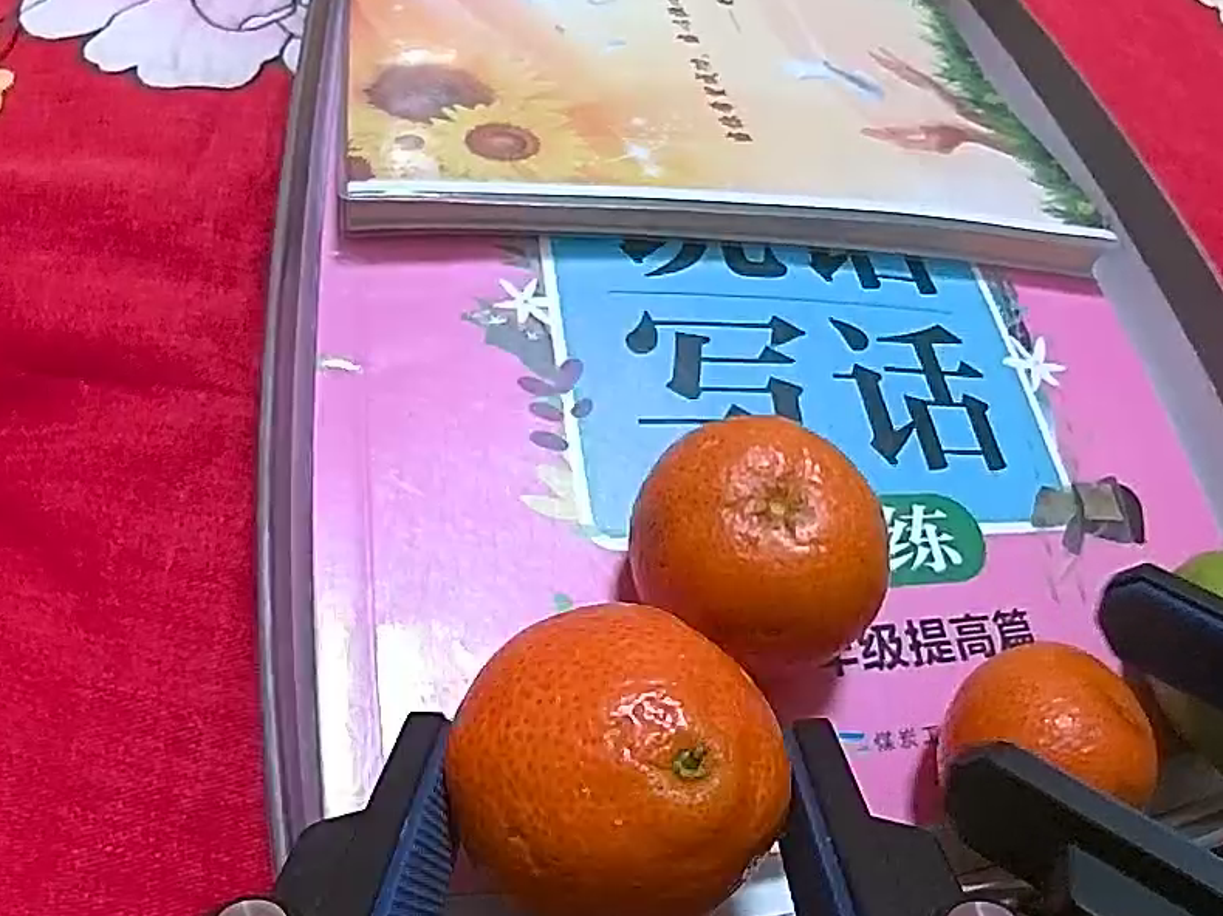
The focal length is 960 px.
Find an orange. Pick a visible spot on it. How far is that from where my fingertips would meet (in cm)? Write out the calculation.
Where the fingertips would meet: at (626, 745), depth: about 13.1 cm
Orange: at (616, 760), depth: about 9.5 cm
Ahead = object depth - fingertip depth = 9.5 - 13.1 = -3.6 cm
Right of the fingertips: about -0.1 cm
Down from the fingertips: about -0.8 cm
Straight-line distance = sqrt(ahead^2 + right^2 + down^2) = sqrt((-3.6)^2 + (-0.1)^2 + (-0.8)^2) = 3.7 cm
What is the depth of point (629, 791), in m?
0.09
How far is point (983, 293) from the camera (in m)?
0.23
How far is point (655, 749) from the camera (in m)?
0.10
